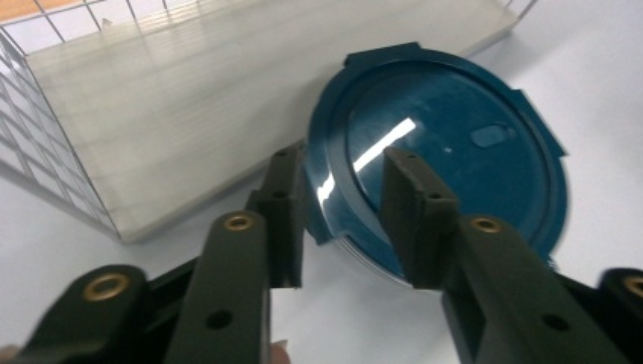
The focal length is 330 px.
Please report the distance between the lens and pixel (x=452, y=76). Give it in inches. roughly 8.1 in
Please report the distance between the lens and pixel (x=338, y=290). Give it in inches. roughly 8.0 in
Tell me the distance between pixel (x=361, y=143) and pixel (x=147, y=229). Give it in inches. roughly 5.3 in
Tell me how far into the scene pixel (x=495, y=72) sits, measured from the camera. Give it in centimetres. roughly 30.8 cm
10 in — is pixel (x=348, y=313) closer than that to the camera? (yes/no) yes
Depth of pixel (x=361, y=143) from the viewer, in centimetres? roughly 17.6 cm
